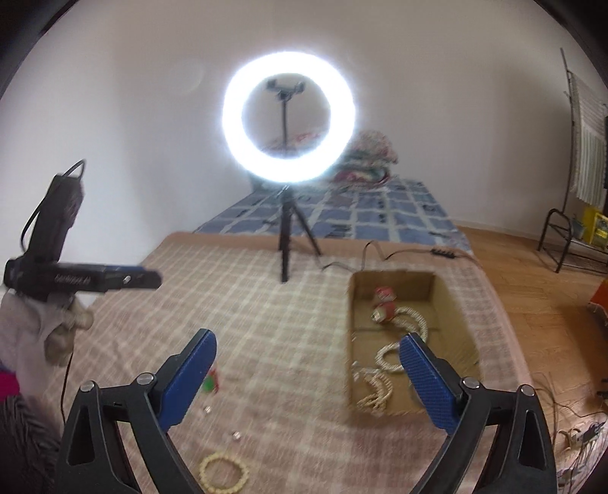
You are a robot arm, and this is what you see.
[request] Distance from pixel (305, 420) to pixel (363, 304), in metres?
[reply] About 0.234 m
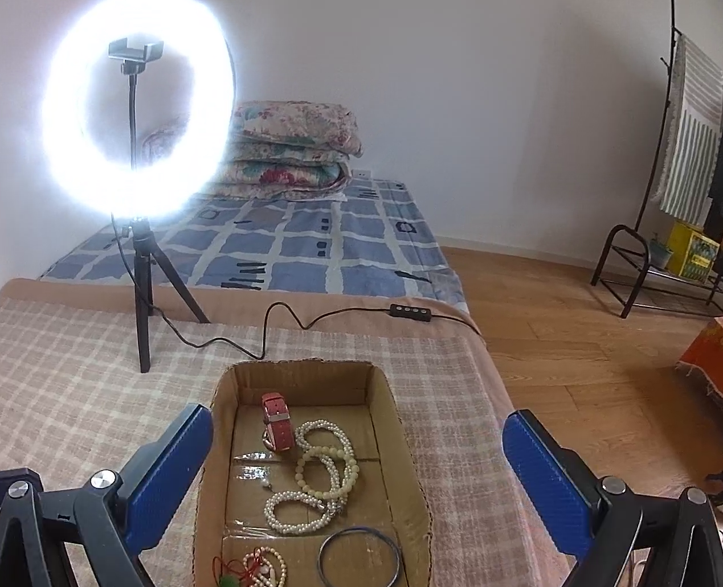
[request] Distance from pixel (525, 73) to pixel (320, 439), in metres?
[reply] About 1.720 m
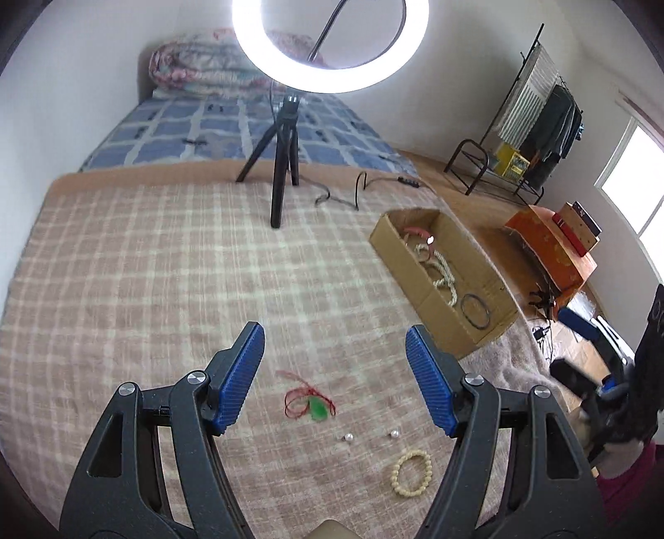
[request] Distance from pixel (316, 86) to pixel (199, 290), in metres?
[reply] About 0.312 m
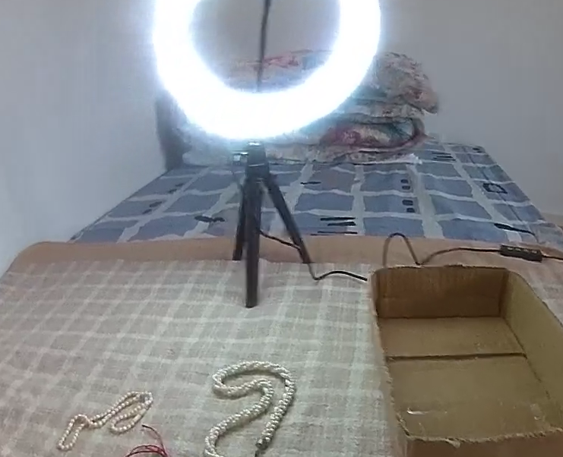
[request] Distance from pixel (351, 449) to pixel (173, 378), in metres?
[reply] About 0.204 m
